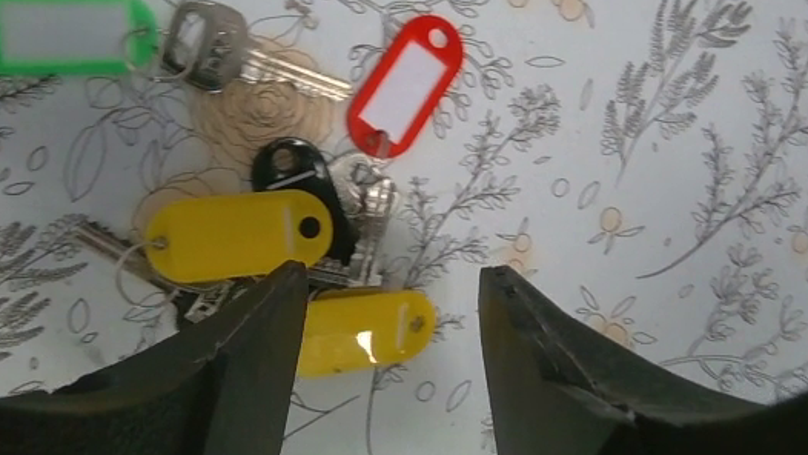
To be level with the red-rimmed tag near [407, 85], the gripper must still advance 0.06 metres.
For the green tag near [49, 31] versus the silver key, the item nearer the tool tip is the silver key.
